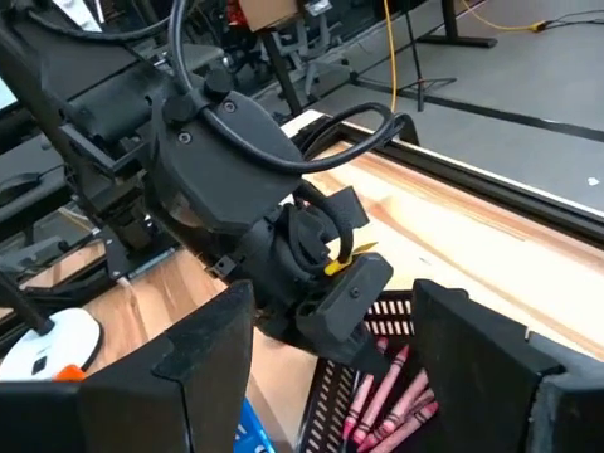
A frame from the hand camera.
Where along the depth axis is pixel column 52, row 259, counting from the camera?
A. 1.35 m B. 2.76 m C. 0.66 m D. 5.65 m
B. 2.76 m
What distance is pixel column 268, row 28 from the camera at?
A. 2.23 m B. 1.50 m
A. 2.23 m
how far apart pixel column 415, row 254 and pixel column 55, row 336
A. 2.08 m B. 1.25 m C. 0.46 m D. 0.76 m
C. 0.46 m
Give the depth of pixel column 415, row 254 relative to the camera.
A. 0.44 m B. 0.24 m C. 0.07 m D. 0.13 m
A. 0.44 m
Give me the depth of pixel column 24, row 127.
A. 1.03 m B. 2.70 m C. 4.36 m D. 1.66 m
B. 2.70 m
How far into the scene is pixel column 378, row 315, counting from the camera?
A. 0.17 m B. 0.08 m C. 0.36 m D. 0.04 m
C. 0.36 m
